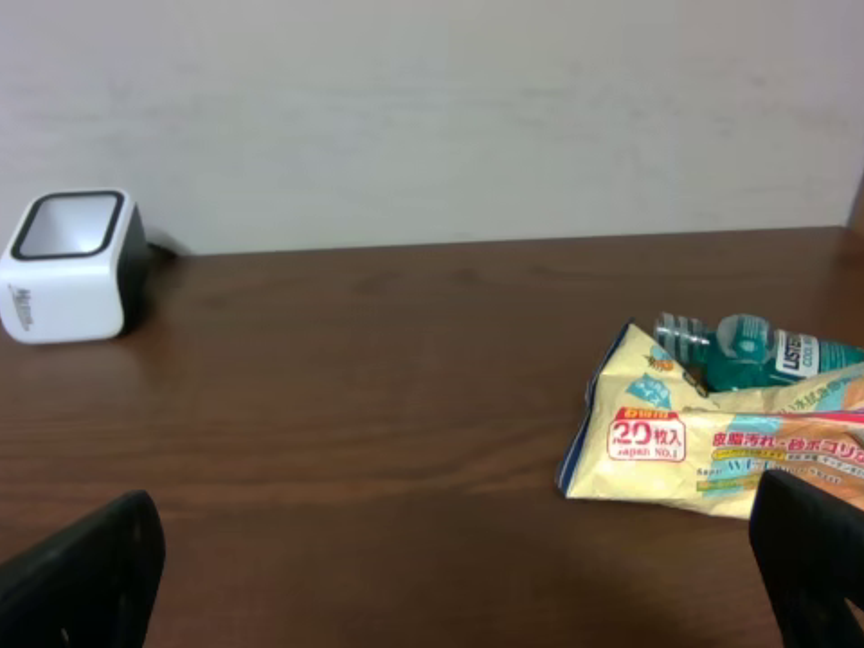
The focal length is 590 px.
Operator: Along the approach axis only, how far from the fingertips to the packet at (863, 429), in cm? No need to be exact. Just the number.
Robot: 16
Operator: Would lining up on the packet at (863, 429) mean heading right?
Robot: Yes
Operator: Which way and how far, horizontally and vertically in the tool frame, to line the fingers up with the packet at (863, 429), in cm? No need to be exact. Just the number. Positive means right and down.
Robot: [20, 9]
